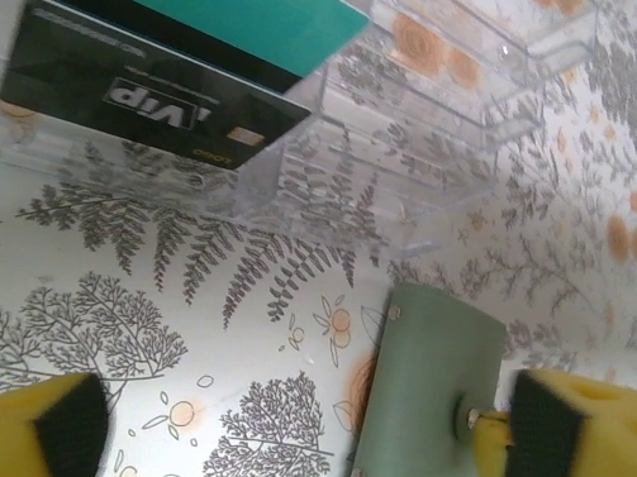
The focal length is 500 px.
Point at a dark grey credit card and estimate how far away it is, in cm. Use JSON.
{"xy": [79, 70], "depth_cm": 14.0}
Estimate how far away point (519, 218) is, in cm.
32.3
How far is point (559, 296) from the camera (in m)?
0.34
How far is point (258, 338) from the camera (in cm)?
20.1
